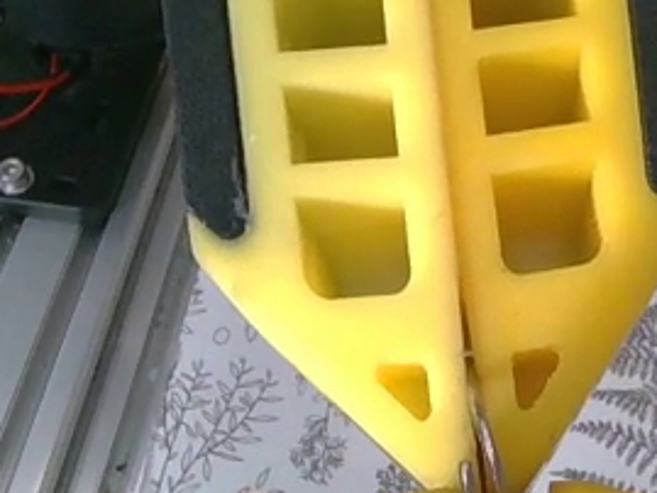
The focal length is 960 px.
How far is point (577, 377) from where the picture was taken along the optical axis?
3.58 inches

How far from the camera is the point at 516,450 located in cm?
9.2

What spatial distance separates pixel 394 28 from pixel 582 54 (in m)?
0.018

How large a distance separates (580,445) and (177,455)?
0.135 metres

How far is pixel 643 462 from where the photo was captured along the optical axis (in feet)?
1.069

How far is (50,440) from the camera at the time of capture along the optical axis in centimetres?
33.8

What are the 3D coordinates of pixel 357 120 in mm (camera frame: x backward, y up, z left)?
(-94, 12, -3)

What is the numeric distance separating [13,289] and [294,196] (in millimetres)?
295

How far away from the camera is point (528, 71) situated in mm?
91

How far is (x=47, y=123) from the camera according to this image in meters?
0.396

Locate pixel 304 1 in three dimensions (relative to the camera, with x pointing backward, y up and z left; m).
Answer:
(-0.095, 0.024, 0.002)

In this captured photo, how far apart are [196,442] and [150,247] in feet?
0.272

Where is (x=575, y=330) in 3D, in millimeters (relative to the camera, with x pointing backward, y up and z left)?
(-90, -8, -24)

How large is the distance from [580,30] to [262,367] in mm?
270

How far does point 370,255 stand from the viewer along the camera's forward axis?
97 mm

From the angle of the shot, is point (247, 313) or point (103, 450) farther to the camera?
point (103, 450)

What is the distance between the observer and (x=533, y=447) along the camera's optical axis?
0.302ft

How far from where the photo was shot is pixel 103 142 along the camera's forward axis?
391 mm

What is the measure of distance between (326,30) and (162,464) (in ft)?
0.837

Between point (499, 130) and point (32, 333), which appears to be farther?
point (32, 333)
